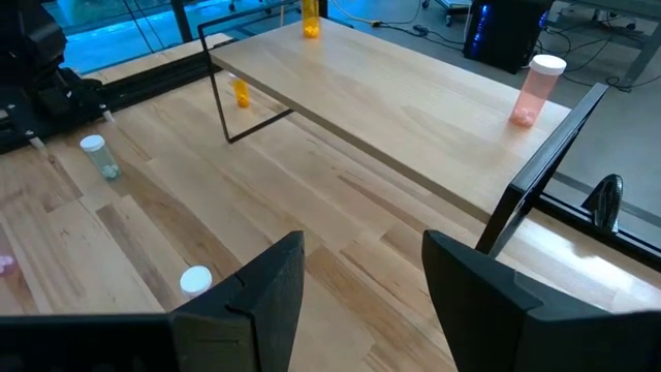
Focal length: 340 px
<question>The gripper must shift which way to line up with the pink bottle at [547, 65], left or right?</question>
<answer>Right.</answer>
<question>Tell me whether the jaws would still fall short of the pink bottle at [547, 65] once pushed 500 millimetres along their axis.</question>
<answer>No.</answer>
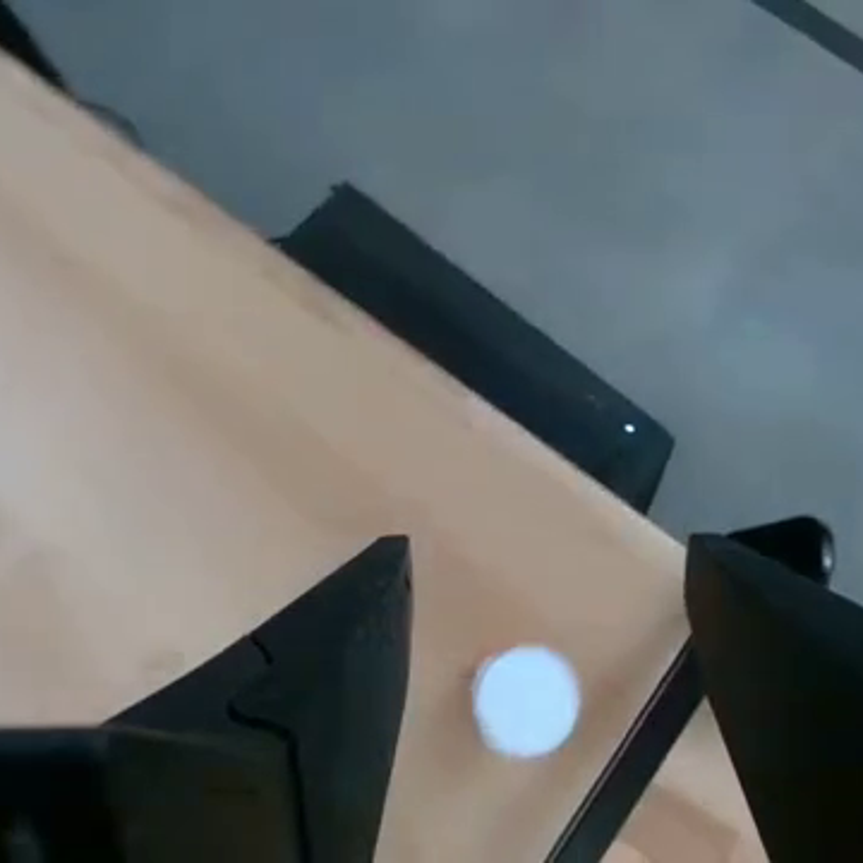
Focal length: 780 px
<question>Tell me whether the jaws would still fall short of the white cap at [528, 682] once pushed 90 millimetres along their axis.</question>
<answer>No.</answer>
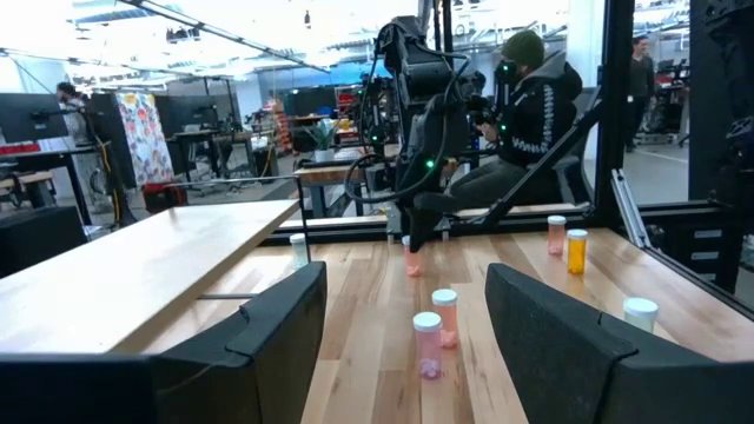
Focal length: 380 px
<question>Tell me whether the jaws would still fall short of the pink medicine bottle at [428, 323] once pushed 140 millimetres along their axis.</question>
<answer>Yes.</answer>
